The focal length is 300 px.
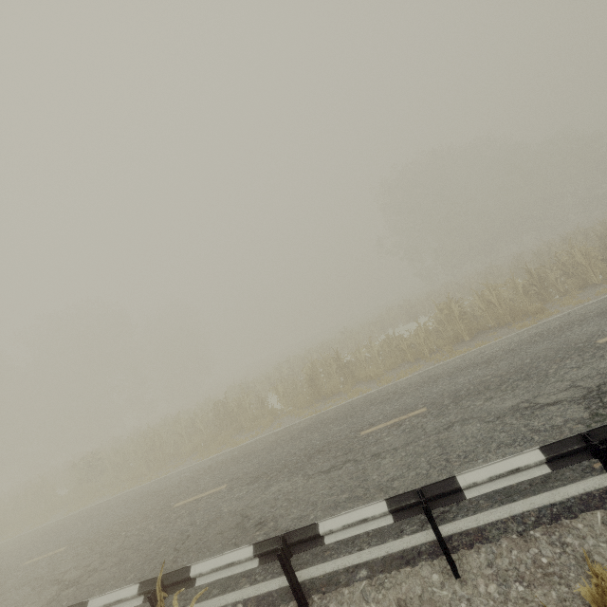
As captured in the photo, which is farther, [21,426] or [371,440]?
[21,426]

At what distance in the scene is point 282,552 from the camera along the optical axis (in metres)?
3.99

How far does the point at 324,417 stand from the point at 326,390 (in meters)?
3.30

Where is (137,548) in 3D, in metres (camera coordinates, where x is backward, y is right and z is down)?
(-7.29, -4.00, 5.89)

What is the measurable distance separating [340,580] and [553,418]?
4.28 metres

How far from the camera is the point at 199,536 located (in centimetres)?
658

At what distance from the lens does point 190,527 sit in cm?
710

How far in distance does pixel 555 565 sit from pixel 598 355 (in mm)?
5027

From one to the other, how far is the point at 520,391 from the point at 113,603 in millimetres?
8165

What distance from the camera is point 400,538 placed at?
4.26m

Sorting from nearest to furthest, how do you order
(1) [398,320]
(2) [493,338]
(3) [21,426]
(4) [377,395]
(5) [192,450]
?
(4) [377,395]
(2) [493,338]
(5) [192,450]
(1) [398,320]
(3) [21,426]

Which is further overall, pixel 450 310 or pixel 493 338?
pixel 450 310

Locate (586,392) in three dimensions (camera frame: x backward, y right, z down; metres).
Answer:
(-5.40, 5.04, 1.58)

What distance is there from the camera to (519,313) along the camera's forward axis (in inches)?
484

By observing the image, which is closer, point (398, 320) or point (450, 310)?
point (450, 310)

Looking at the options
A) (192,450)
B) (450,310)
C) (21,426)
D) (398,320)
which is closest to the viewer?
(450,310)

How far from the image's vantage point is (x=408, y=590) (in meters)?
3.65

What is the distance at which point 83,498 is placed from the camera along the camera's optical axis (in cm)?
1546
